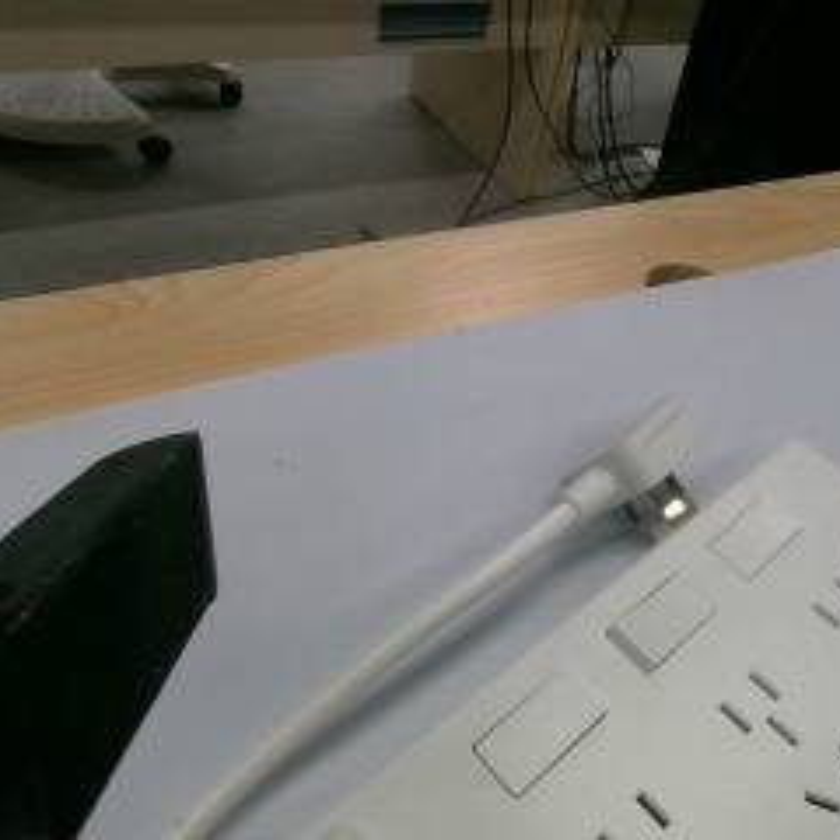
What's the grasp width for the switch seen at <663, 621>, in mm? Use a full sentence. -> A gripper closing on the switch seen at <663, 621> needs an opening of about 13 millimetres.
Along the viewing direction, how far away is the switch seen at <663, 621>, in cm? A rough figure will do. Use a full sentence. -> The range from the camera to the switch seen at <663, 621> is 19 centimetres.
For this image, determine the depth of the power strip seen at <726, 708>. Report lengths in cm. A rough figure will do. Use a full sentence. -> Looking through the camera, the power strip seen at <726, 708> is about 17 centimetres away.
